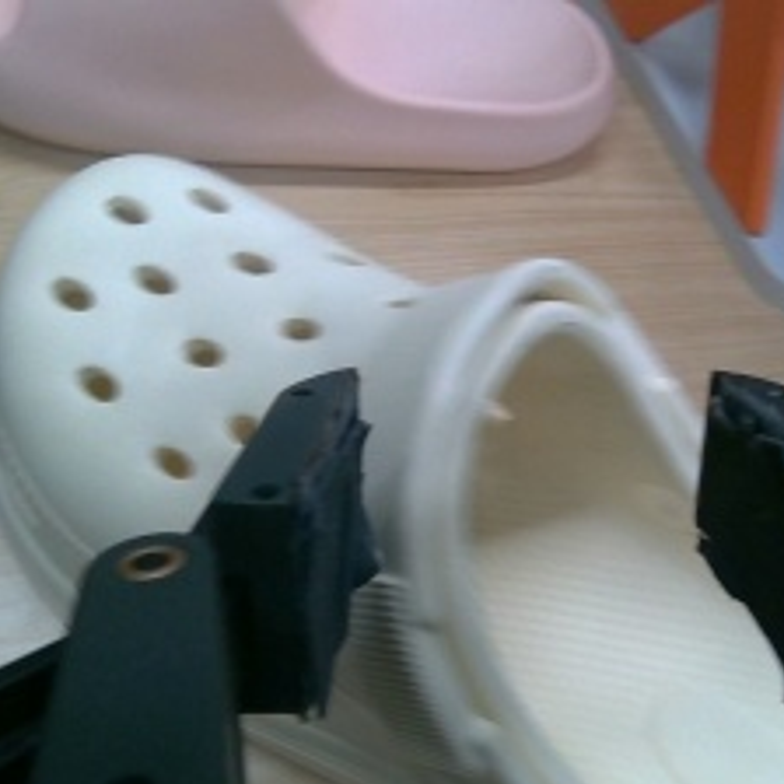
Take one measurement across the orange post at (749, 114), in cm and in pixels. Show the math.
True span ~ 2.5 cm
Edge pixels: (713, 110), (783, 118)
Apparent span = sqrt((783 - 713)**2 + (118 - 110)**2) = 70 px
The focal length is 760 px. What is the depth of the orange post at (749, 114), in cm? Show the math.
Distance from the camera = focal length * true span / apparent span = 760 * 2.5 / 70 = 27.1 cm
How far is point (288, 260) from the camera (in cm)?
19.4
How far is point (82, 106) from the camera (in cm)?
24.1
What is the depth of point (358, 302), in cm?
18.9
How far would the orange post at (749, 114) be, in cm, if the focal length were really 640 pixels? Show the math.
Distance from the camera = focal length * true span / apparent span = 640 * 2.5 / 70 = 22.9 cm
